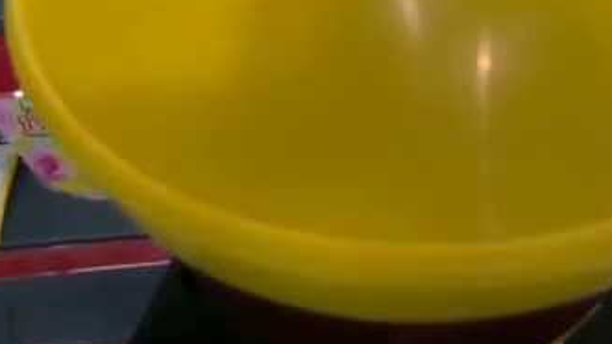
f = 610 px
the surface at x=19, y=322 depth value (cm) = 104.3
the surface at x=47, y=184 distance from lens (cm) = 69.0
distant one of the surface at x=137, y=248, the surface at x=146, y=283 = surface at x=146, y=283
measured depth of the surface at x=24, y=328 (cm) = 104.1
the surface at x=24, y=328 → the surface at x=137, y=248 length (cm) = 44.7
